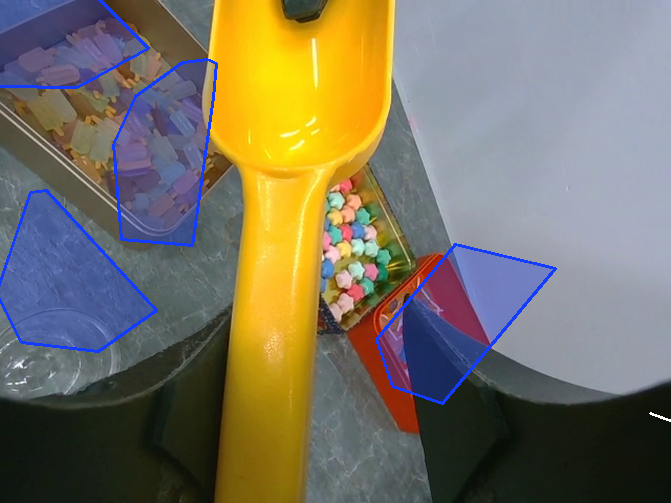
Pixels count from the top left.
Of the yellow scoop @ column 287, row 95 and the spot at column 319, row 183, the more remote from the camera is the yellow scoop @ column 287, row 95.
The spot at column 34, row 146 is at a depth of 0.305 m.
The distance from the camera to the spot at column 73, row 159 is 0.347 m.
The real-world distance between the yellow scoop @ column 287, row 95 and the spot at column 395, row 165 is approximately 0.527 m.
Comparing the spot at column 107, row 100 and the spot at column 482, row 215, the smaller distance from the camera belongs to the spot at column 107, row 100.
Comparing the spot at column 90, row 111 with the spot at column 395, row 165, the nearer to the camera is the spot at column 90, row 111.
